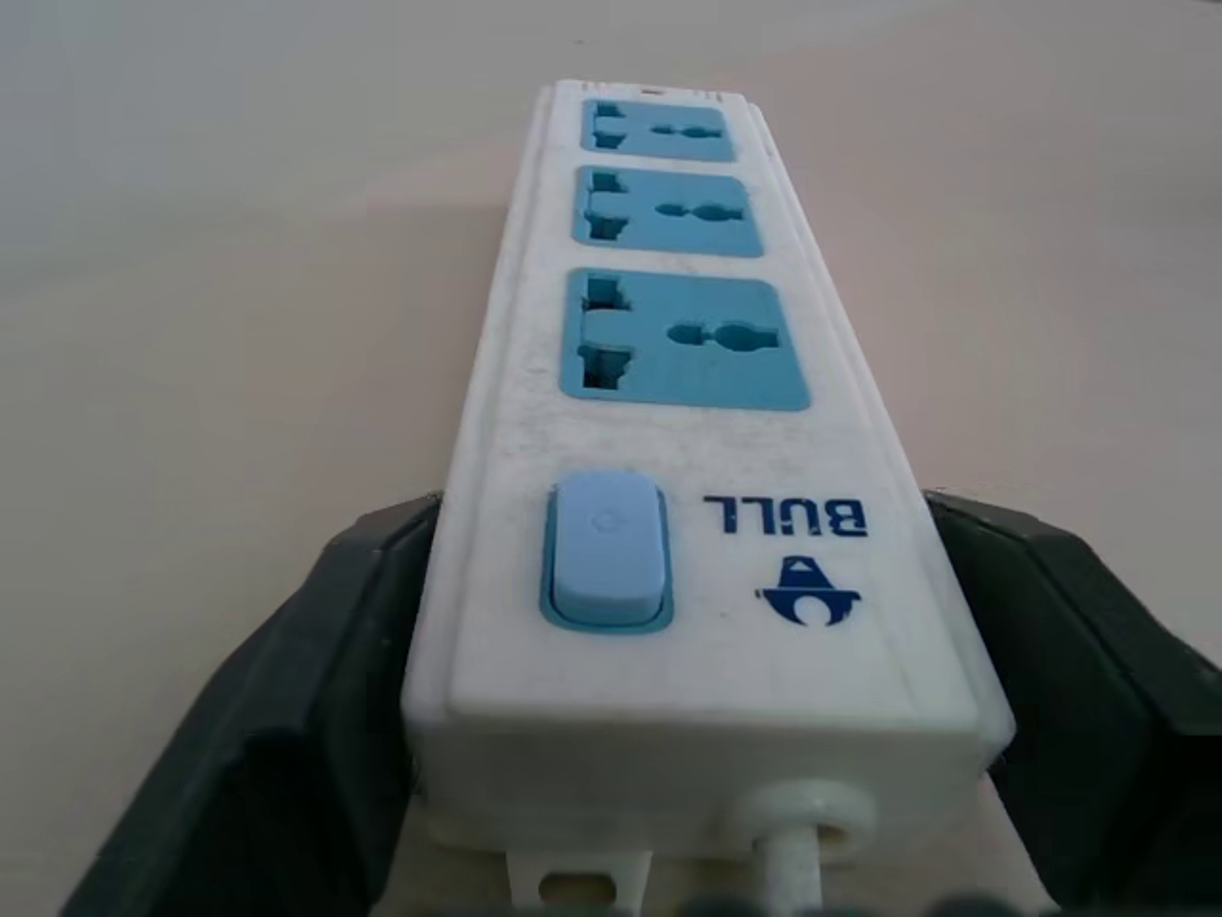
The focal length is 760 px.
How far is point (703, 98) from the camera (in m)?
0.178
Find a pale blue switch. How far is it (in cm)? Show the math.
Position in the image: (610, 554)
Edges: (545, 551), (667, 551)
Span in pixels = 667 − 545 = 122 px
Physical span ≈ 1.2 cm
Distance = focal length × physical span ÷ span in pixels = 760 × 1.2 ÷ 122 = 7.5 cm
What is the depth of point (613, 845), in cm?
7.7
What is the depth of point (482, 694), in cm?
6.4
